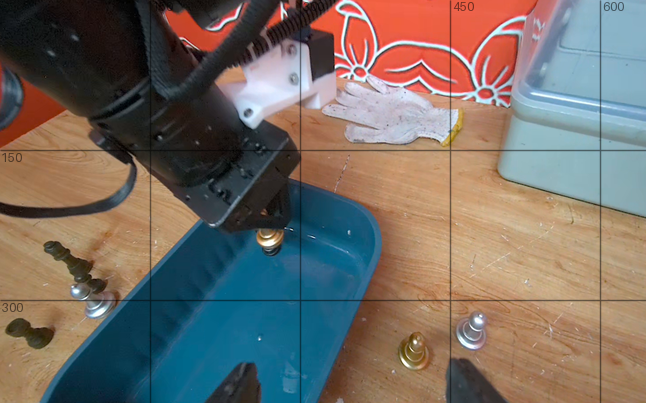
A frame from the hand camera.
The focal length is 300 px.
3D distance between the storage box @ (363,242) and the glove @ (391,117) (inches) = 10
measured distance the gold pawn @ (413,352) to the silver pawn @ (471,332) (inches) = 2
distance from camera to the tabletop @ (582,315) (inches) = 10
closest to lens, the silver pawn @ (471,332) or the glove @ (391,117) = silver pawn
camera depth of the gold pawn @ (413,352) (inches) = 9
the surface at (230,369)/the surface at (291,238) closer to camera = surface at (230,369)
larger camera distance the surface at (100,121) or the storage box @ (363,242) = storage box @ (363,242)
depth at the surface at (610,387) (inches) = 8
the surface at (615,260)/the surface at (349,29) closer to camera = surface at (615,260)
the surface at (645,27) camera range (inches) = 8
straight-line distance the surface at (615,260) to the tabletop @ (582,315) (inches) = 3
